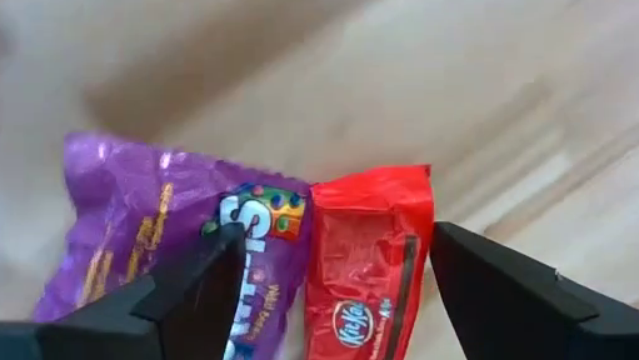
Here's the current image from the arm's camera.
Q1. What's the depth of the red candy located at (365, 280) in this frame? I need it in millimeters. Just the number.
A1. 106

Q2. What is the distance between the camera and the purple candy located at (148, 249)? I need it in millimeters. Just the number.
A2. 99

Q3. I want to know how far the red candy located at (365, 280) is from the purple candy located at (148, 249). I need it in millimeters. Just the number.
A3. 55

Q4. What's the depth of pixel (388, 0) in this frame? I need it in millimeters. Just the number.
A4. 107

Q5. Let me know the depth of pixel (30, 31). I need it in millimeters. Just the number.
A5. 86

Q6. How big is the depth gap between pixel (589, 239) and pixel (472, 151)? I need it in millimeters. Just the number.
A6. 38

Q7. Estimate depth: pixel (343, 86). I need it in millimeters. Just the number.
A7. 113

